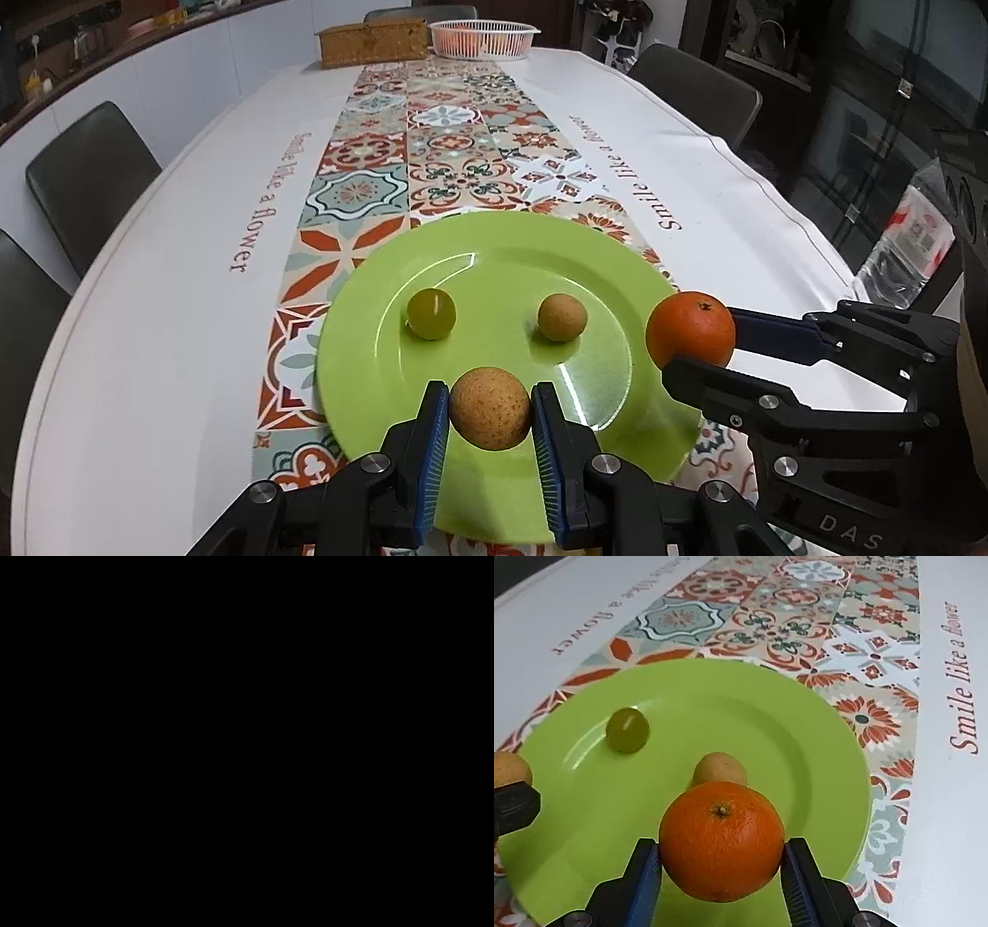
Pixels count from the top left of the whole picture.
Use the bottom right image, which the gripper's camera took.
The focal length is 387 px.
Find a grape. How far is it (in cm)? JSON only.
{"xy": [627, 729], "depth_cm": 23.9}
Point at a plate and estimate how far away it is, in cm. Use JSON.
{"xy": [778, 713], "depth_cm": 25.2}
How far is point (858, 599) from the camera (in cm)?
39.9
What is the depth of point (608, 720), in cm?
24.5
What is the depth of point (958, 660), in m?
0.313
